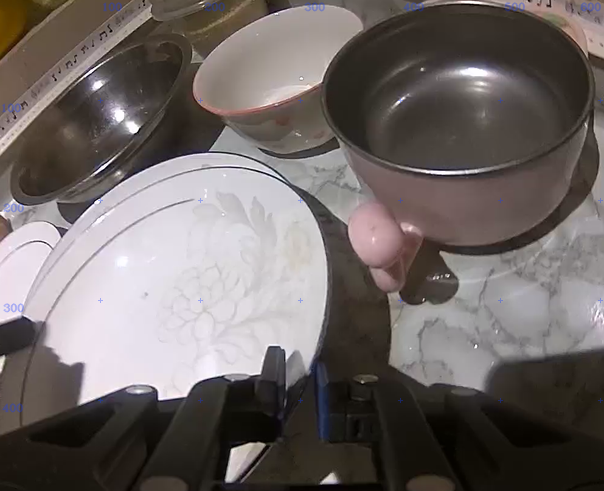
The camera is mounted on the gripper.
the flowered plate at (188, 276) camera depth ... 0.210 m
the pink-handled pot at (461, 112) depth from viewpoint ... 0.220 m
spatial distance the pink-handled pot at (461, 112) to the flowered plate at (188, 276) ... 0.162 m
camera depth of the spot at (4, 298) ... 0.328 m
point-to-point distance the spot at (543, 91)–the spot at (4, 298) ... 0.418 m
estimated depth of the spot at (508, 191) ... 0.156 m
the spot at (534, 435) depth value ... 0.069 m
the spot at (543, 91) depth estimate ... 0.196 m
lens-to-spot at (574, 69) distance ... 0.166 m
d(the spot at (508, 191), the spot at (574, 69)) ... 0.075 m
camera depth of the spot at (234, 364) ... 0.175 m
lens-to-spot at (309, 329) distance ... 0.152 m
